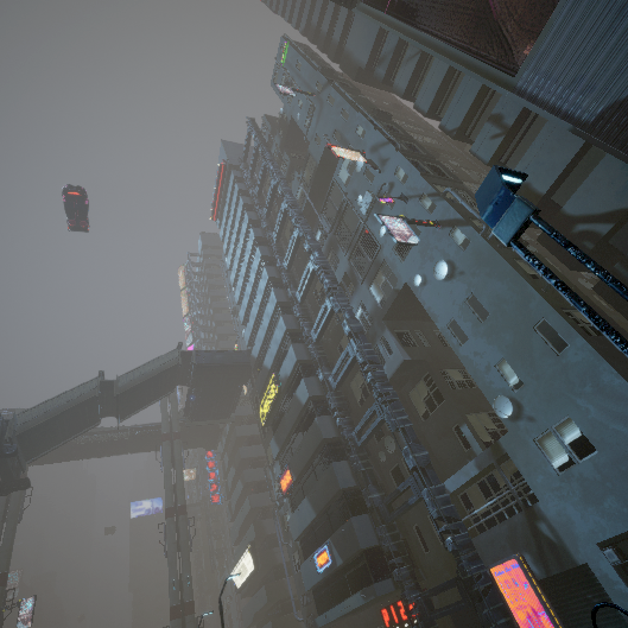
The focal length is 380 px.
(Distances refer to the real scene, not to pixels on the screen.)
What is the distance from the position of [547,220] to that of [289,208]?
18.8 meters

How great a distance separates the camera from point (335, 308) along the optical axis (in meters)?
23.0

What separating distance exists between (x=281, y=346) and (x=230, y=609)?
56.1 metres

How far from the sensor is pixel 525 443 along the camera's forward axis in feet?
46.7

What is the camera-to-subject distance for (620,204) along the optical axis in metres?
13.1

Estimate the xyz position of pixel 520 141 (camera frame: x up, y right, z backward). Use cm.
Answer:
(753, 903, -1703)

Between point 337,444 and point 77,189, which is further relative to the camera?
point 77,189

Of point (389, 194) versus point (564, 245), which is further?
point (389, 194)

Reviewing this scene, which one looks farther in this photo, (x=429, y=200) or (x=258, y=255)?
(x=258, y=255)

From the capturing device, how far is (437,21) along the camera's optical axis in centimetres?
3983

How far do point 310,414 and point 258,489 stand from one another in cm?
2533

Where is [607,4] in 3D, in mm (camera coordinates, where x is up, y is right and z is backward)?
(8603, 8137, -10944)

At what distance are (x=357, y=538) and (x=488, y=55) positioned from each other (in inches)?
1450

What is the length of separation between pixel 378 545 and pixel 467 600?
5.84m

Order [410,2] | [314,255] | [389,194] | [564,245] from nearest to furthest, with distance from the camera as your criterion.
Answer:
[564,245], [389,194], [314,255], [410,2]

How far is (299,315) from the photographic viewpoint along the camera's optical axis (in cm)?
2892

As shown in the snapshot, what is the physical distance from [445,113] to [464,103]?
1.28m

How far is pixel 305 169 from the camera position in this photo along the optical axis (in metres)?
33.3

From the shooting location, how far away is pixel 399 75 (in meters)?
24.1

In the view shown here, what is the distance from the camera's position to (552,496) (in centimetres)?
1325

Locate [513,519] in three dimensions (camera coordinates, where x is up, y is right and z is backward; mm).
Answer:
(-7933, 7661, -14549)

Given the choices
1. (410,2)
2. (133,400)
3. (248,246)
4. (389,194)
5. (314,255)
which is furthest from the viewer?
(410,2)

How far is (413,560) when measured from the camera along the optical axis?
63.4ft
